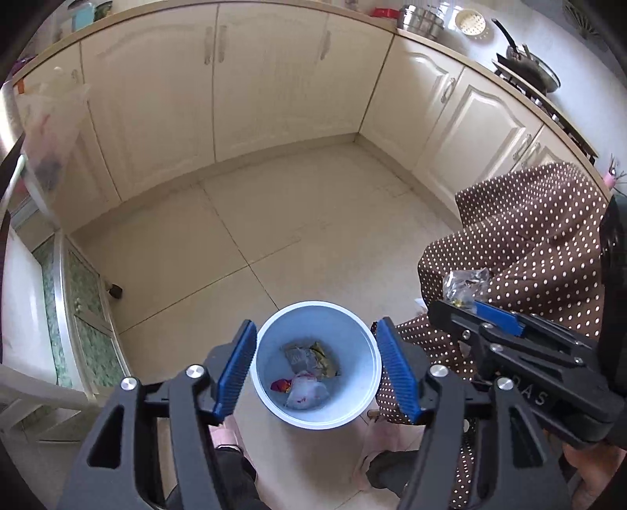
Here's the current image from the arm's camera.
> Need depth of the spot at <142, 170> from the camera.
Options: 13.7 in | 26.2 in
26.2 in
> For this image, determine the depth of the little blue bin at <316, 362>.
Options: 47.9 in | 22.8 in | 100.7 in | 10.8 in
22.8 in
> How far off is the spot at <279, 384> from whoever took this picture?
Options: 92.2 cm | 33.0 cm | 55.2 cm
55.2 cm
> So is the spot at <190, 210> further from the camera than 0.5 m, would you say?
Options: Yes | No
Yes
